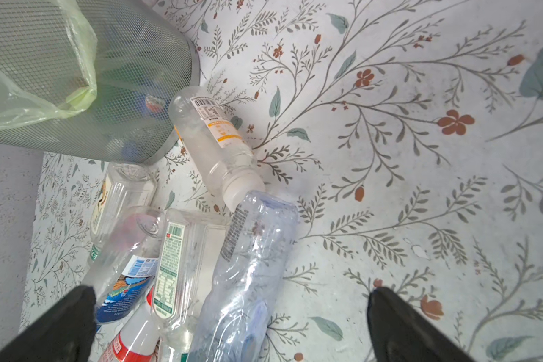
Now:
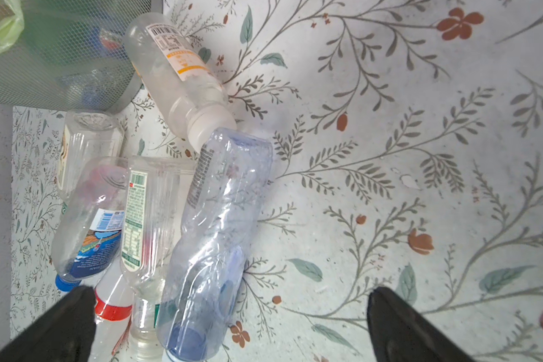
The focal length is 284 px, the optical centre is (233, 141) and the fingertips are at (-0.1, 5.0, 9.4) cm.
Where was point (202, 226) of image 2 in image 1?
[234, 280]
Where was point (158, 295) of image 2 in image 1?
[184, 344]
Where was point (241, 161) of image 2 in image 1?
[268, 221]
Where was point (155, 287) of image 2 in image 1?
[181, 336]
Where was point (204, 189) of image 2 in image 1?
[238, 244]
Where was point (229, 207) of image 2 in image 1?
[255, 262]
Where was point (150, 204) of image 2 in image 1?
[183, 254]
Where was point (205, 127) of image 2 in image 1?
[239, 189]
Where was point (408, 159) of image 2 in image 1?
[418, 231]
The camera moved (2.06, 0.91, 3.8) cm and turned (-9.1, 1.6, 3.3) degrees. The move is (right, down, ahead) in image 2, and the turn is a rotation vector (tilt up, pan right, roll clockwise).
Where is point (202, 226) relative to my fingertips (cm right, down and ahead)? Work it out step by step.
In image 1: (234, 280)
Lens distortion: small
With the camera's turn undone = (234, 280) rotated by (9.1, -1.6, -3.3) degrees = (233, 228)
Disparity in x = 233 - 202 = 31 px
Pixels from centre = 233 - 233 = 0 px
Depth = (focal length · move right - pixels from centre · move ahead) / disparity = (284 · 2.06 - 0 · 3.8) / 31 = (585.04 - 0) / 31 = 585.04 / 31 = 18.9 cm
Right of the camera ≈ -2.1 cm
Down from the camera ≈ 5.3 cm
Offset = (right, down, depth) - fingertips = (-2.1, 5.3, 18.9) - (-0.1, 5.0, 9.4) = (-2.0, 0.3, 9.5) cm
Is that point where the fingertips would close? no
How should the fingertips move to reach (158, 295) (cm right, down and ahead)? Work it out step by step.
In image 1: (184, 344)
Lens distortion: small
With the camera's turn undone = (184, 344) rotated by (9.1, -1.6, -3.3) degrees = (190, 285)
Disparity in x = 190 - 158 = 32 px
Pixels from centre = 190 - 233 = -43 px
Depth = (focal length · move right - pixels from centre · move ahead) / disparity = (284 · 2.06 - (-43) · 3.8) / 32 = (585.04 - (-163.4)) / 32 = 748.44 / 32 = 23.4 cm
Right of the camera ≈ -6.2 cm
Down from the camera ≈ 11.9 cm
Offset = (right, down, depth) - fingertips = (-6.2, 11.9, 23.4) - (-0.1, 5.0, 9.4) = (-6.1, 6.9, 14.0) cm
Is that point where the fingertips would close? no
